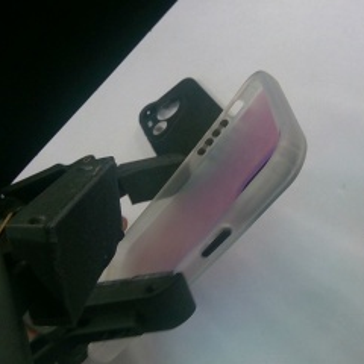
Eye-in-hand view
In three-dimensional space, how far apart are the spot at <270, 28> and the black phone case at <178, 114>?
[a] 14.3 centimetres
[b] 29.1 centimetres
[c] 7.0 centimetres
[d] 3.4 centimetres
Answer:
[a]
What's the camera depth reading for the black phone case at <178, 114>?
[a] 34.1 centimetres
[b] 73.7 centimetres
[c] 159.4 centimetres
[d] 15.8 centimetres
Answer:
[a]
Measured from the camera, is the spot at <65, 284> farther than the spot at <330, 182>?
[a] No
[b] Yes
Answer:
[a]
is the spot at <358, 70> closer than 10 centimetres to the camera
[a] No
[b] Yes
Answer:
[a]
need distance the spot at <330, 182> to the spot at <358, 70>
[a] 7.3 centimetres
[b] 10.8 centimetres
Answer:
[b]
